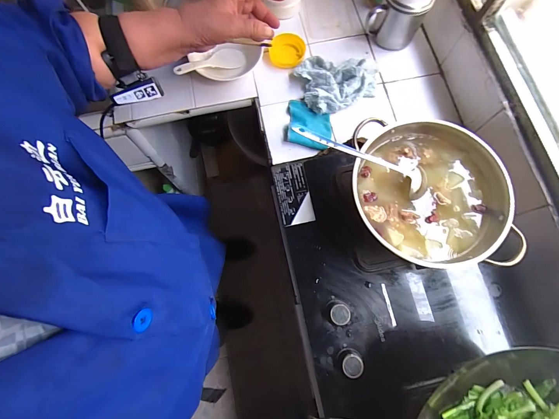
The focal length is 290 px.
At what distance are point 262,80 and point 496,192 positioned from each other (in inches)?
20.81

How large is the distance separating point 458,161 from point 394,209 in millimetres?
148

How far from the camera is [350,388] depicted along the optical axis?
1.824ft

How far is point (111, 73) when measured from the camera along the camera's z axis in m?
0.38

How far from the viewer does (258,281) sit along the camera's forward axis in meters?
1.22

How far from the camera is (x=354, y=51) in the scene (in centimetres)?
68.8

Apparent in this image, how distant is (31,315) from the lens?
0.555 ft

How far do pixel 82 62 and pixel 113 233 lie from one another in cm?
23.8

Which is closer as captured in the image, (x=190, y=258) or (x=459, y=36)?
(x=190, y=258)

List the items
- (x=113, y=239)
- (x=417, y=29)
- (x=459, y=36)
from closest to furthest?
(x=113, y=239) < (x=459, y=36) < (x=417, y=29)

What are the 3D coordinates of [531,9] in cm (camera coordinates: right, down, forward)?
(47.7, -37.9, 53.3)

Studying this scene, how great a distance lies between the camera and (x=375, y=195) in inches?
20.72

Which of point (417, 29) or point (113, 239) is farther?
point (417, 29)

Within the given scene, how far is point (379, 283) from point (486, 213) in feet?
0.76

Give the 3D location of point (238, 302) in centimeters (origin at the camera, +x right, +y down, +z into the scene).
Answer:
(-16.8, 38.2, 118.9)

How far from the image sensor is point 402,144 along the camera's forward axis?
0.54 meters

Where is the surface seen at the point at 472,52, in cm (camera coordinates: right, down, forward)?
(39.4, -32.0, 57.6)

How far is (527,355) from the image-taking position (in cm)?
38.4

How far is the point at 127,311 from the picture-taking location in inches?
9.05

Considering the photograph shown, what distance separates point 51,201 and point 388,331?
56.8 centimetres

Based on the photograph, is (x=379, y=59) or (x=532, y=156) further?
(x=379, y=59)

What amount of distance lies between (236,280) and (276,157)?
2.382 ft

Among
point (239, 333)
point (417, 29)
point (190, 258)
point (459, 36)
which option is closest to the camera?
point (190, 258)
